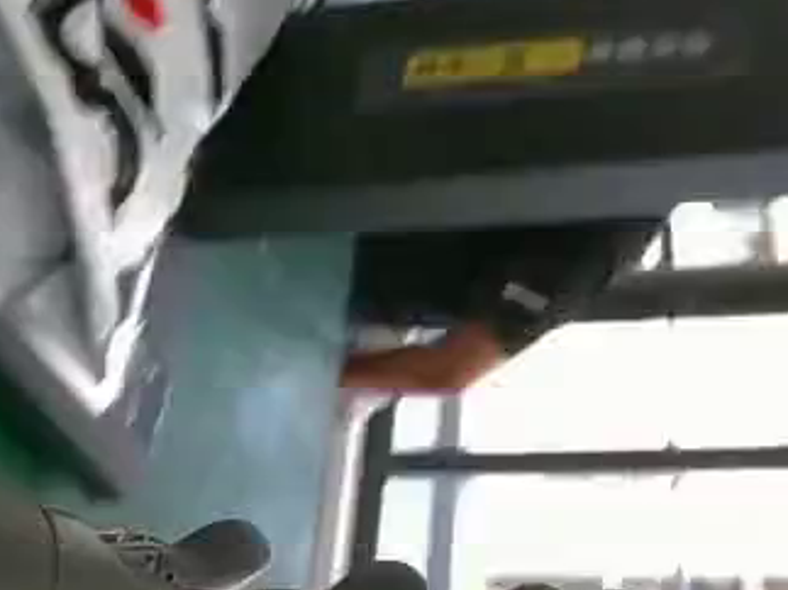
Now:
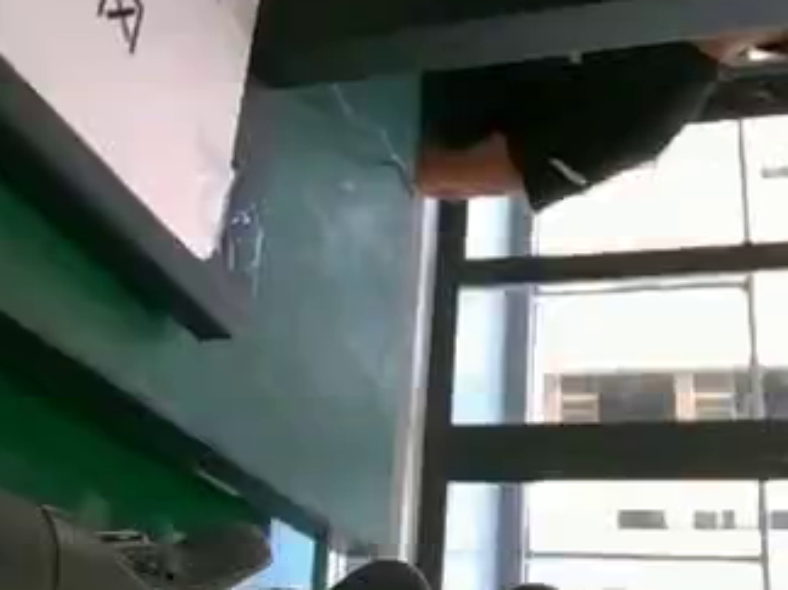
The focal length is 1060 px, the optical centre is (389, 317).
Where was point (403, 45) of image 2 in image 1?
[338, 201]
